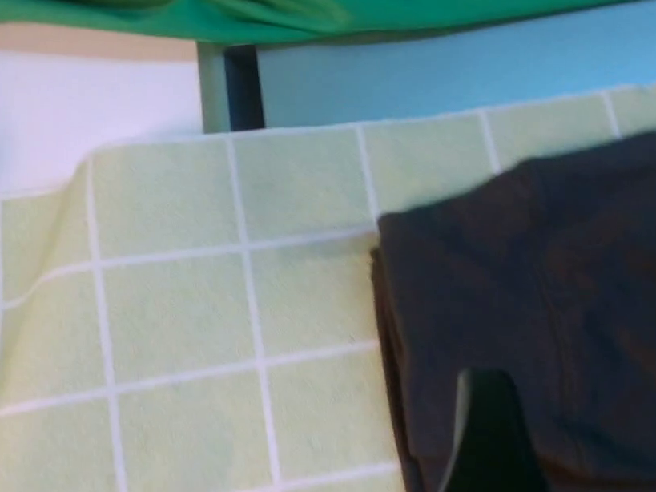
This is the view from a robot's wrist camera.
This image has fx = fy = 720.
Operator: Camera distance of point [108, 20]?
Options: 1.051 meters | 0.263 meters | 0.526 meters | 2.099 meters
Robot: 0.263 meters
Operator: Who's closer to the camera, point [285, 387] or point [480, 95]?
Options: point [285, 387] | point [480, 95]
Robot: point [285, 387]
Operator: Distance of point [199, 356] from the lens?
Options: 0.123 meters | 0.220 meters
Robot: 0.220 meters
Operator: How far is point [432, 299] from where the picture was taken?
Options: 0.225 meters | 0.434 meters | 0.117 meters
Robot: 0.225 meters
